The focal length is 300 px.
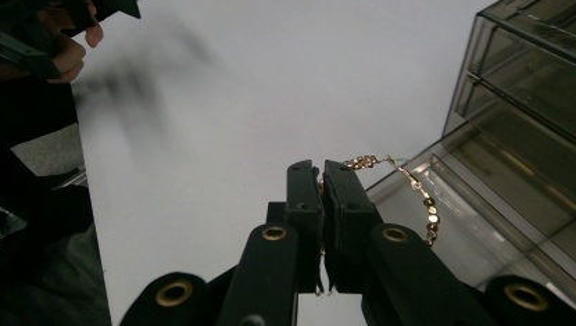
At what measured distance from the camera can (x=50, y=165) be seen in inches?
57.99

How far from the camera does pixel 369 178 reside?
219mm

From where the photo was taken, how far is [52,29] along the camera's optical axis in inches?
12.02

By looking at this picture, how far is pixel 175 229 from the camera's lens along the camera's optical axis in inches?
9.54

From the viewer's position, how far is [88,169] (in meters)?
0.309

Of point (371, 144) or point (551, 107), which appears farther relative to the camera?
point (371, 144)

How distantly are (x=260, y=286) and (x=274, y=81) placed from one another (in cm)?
26.8

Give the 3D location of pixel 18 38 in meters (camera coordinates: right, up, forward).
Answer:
(-0.232, 0.108, 0.258)

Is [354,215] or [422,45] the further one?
[422,45]

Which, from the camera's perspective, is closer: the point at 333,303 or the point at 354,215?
the point at 354,215

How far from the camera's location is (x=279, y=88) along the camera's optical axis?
0.293 m

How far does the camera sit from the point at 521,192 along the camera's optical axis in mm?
186

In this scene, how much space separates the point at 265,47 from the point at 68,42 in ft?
0.701

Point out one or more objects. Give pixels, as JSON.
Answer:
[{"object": "thin gold chain", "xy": [433, 218]}]

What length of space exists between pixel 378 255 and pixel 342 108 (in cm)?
20.9

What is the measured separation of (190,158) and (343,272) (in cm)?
23.1

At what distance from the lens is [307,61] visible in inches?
11.89

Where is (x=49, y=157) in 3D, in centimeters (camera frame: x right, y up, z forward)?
(-120.7, 2.8, 151.1)
